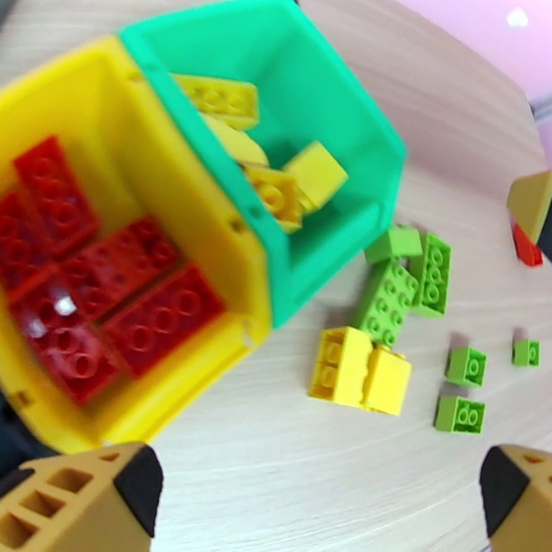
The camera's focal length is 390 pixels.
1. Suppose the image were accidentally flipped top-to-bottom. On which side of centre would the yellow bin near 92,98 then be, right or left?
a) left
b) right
a
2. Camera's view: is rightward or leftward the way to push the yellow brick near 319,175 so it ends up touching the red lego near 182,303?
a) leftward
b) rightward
a
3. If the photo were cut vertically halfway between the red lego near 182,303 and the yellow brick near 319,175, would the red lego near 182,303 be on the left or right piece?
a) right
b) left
b
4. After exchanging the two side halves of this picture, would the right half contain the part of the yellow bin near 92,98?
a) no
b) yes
b
